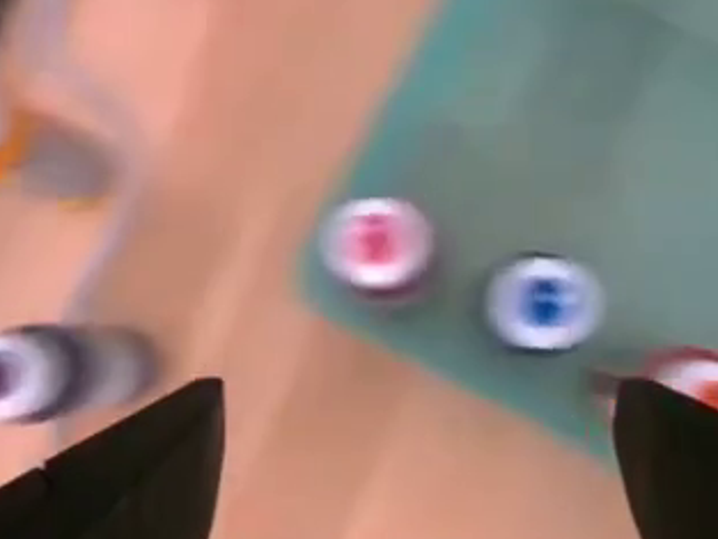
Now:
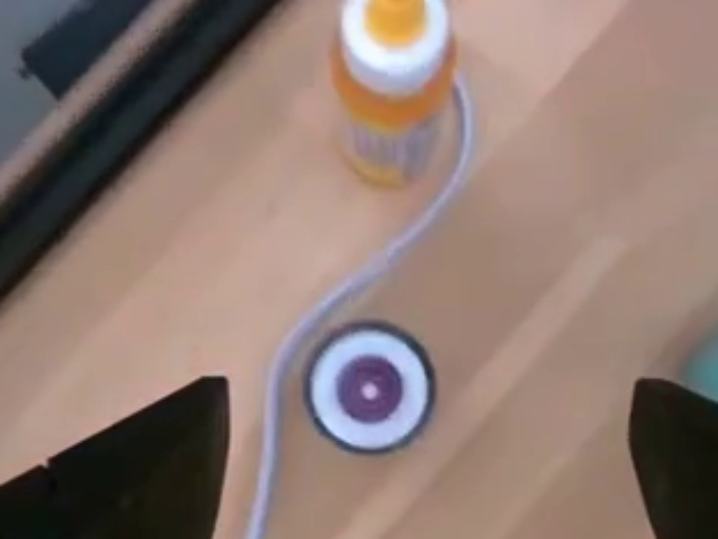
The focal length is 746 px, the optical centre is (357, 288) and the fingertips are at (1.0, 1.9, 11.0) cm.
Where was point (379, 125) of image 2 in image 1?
out of view
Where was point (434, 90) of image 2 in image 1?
[15, 142]
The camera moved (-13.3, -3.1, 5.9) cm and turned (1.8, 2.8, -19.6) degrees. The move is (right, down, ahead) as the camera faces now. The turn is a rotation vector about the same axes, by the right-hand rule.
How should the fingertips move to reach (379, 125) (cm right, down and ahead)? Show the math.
In image 1: out of view, so can't triangulate
Depth ~ 21.0 cm
Right of the camera = (x - centre x) * depth / focal length = (379 - 357) * 21.0 / 746 = 0.6 cm
Down from the camera = (y - centre y) * depth / focal length = (125 - 288) * 21.0 / 746 = -4.6 cm
From the fingertips = (right, down, depth) - fingertips = (0.6, -4.6, 21.0) - (1.0, 1.9, 11.0) = (-0.4, -6.5, 10.0) cm
Would closing now pinch that exact spot? no
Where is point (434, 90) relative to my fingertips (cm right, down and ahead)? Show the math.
In image 1: (15, 142)
Lens distortion: small
Corrected for the turn = (15, 142) rotated by (-1.8, -2.8, 19.6) degrees = (40, 49)
Parallax in x = 40 - 434 = -394 px
Pixels from centre = 40 - 357 = -317 px
Depth = (focal length * move right - pixels from centre * move ahead) / parallax = (746 * (-13.3) - (-317) * 5.9) / (-394) = (-9921.8 - (-1870.3)) / (-394) = -8051.5 / (-394) = 20.4 cm
Right of the camera = (x - centre x) * depth / focal length = (434 - 357) * 20.4 / 746 = 2.1 cm
Down from the camera = (y - centre y) * depth / focal length = (90 - 288) * 20.4 / 746 = -5.4 cm
From the fingertips = (right, down, depth) - fingertips = (2.1, -5.4, 20.4) - (1.0, 1.9, 11.0) = (1.1, -7.3, 9.4) cm
Would closing now pinch that exact spot? no
